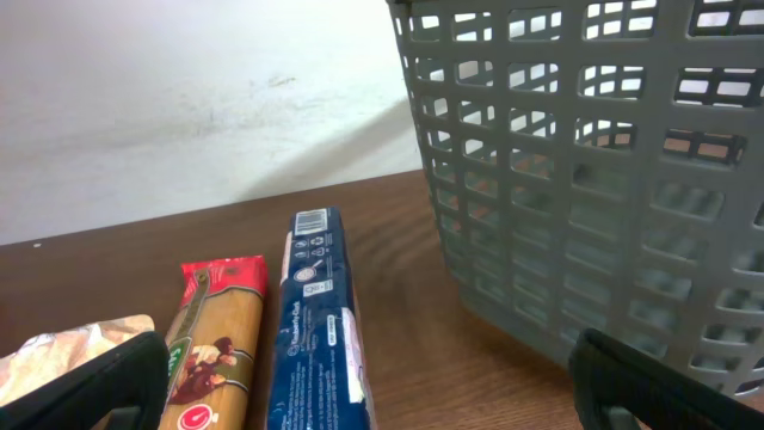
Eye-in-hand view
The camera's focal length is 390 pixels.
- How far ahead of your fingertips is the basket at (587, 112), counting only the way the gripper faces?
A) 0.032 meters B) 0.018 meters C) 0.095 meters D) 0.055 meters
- C
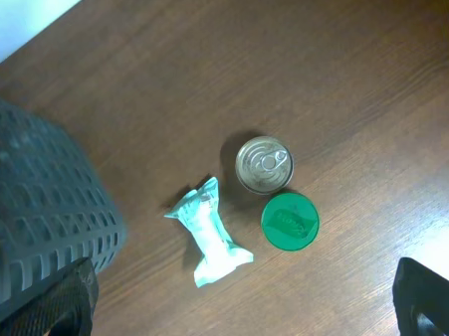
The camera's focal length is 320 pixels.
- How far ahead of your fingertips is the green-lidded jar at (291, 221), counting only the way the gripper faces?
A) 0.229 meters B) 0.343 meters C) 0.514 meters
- A
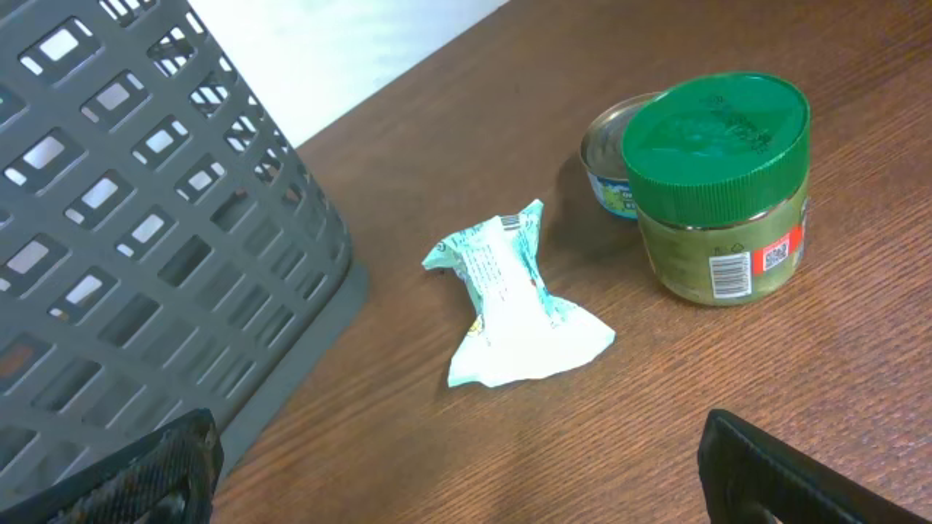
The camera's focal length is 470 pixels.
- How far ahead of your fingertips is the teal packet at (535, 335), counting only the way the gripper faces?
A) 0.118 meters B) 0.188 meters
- A
